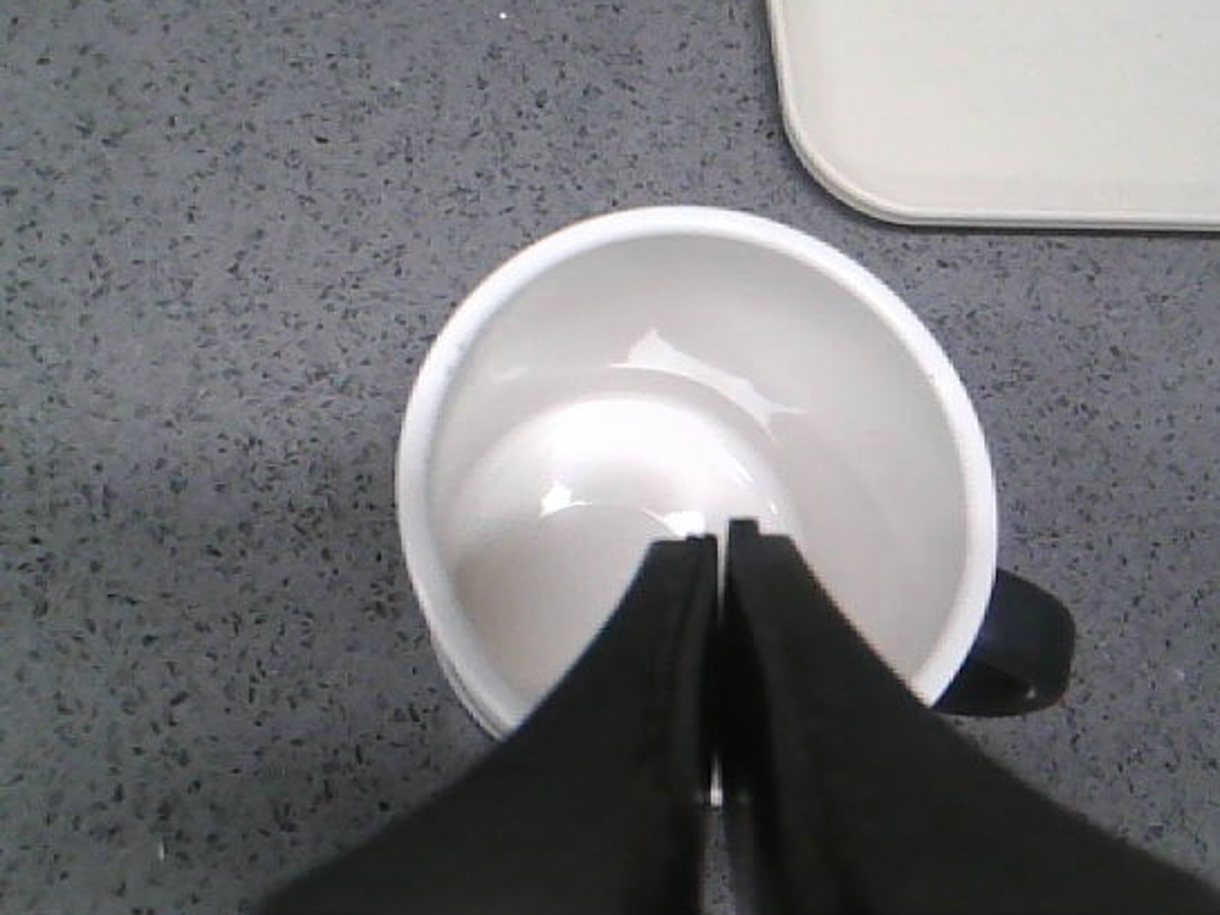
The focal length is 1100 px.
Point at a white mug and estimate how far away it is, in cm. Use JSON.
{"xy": [649, 368], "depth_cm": 22.3}
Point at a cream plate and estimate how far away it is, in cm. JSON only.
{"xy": [1124, 45], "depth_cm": 34.2}
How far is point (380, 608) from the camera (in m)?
0.23
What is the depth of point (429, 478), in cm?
16.4
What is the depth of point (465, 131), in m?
0.28
